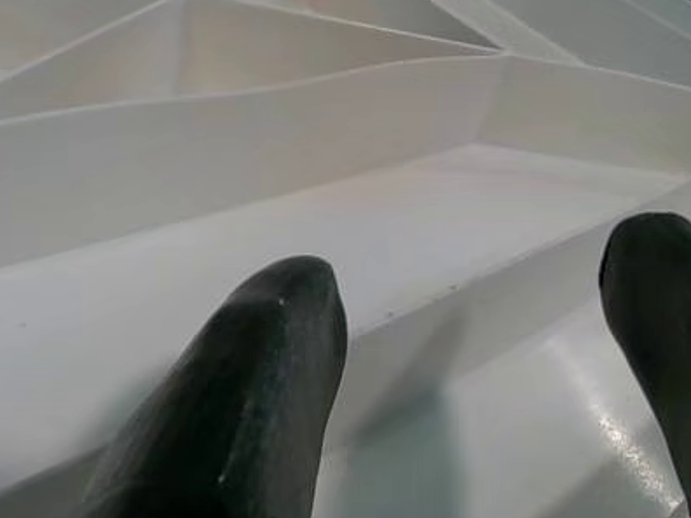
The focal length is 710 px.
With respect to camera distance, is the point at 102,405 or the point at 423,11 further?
the point at 423,11

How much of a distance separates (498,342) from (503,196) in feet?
0.209

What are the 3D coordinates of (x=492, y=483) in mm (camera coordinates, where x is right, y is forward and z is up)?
(30, 145, -45)

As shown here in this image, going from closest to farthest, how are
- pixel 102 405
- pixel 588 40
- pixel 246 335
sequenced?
pixel 246 335
pixel 102 405
pixel 588 40

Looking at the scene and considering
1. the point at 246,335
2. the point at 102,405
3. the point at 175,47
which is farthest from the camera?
the point at 175,47

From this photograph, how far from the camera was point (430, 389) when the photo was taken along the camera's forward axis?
15.5cm

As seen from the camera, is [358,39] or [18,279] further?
[358,39]

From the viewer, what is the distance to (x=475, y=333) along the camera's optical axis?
0.156 metres

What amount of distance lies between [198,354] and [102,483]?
0.015m

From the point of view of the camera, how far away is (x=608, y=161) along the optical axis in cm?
24.2

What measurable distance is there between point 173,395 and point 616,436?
120 millimetres

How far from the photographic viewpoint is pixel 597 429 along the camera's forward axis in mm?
159

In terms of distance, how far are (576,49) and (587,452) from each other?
223mm

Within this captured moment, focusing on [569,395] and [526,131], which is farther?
[526,131]

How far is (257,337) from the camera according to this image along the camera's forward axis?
0.076 metres

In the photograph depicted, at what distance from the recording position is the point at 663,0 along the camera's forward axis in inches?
11.70

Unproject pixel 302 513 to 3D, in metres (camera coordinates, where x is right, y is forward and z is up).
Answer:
(-0.005, 0.082, -0.028)

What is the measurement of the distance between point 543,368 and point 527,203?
0.063m

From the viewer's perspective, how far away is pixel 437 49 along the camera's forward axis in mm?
215

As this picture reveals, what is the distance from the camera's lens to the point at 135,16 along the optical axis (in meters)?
0.185

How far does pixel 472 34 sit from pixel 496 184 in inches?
2.35

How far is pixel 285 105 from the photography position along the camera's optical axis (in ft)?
0.561

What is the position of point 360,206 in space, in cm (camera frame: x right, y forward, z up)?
(0.4, 19.2, 1.4)
